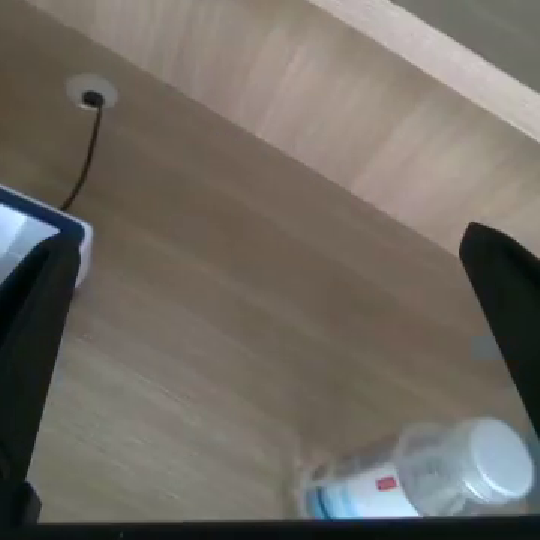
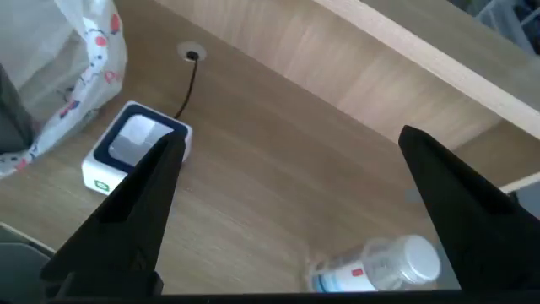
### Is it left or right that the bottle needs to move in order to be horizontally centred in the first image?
Left

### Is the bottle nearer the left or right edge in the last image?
Right

